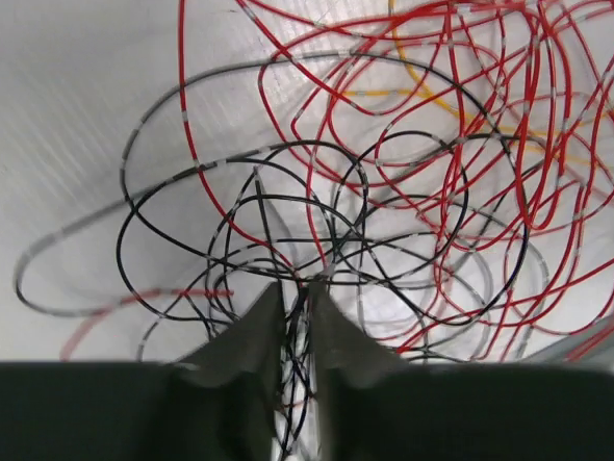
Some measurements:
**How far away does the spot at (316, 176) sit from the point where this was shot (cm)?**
17.3

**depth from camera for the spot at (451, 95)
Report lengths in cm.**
17.2

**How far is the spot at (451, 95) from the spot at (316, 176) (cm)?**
6.5

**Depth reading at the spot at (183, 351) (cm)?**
19.0

